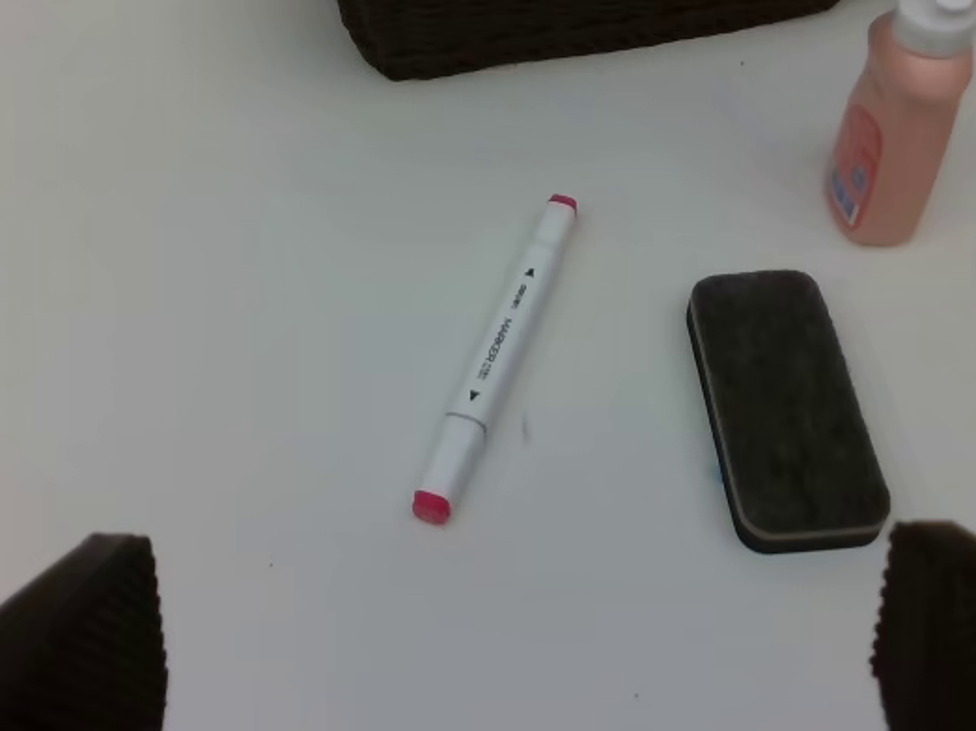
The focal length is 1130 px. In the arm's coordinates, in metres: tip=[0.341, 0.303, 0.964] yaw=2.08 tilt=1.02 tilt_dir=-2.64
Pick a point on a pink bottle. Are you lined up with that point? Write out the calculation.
Pink bottle: at (896, 122)
Spot straight below the gripper: below the picture
Gap right in the picture ≈ 0.156 m
Gap up in the picture ≈ 0.253 m
Picture right, in the arm's axes = (cos(yaw), sin(yaw)) = (cos(2.08), sin(2.08)) = (-0.487, 0.873)
Picture up, in the arm's axes = (-sin(yaw), cos(yaw)) = (-0.873, -0.487)
Move = gap right * picture right + gap up * picture up = 0.156 * (-0.487, 0.873) + 0.253 * (-0.873, -0.487) = (-0.297, 0.013) m
New position = tip + move = (0.341, 0.303) + (-0.297, 0.013) = (0.044, 0.316) m
Distance to move = sqrt((-0.297)^2 + 0.013^2) = 0.297 m
Lined up (within 0.02 m)? 0.297 >= 0.02, so no
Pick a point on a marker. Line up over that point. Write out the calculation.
Marker: at (493, 357)
Spot straight below the gripper: below the picture
Gap right in the picture ≈ 0.005 m
Gap up in the picture ≈ 0.191 m
Picture right, in the arm's axes = (cos(yaw), sin(yaw)) = (cos(2.08), sin(2.08)) = (-0.487, 0.873)
Picture up, in the arm's axes = (-sin(yaw), cos(yaw)) = (-0.873, -0.487)
Move = gap right * picture right + gap up * picture up = 0.005 * (-0.487, 0.873) + 0.191 * (-0.873, -0.487) = (-0.169, -0.089) m
New position = tip + move = (0.341, 0.303) + (-0.169, -0.089) = (0.172, 0.214) m
Distance to move = sqrt((-0.169)^2 + (-0.089)^2) = 0.191 m
Lined up already (within 0.02 m)? 0.191 >= 0.02, so no
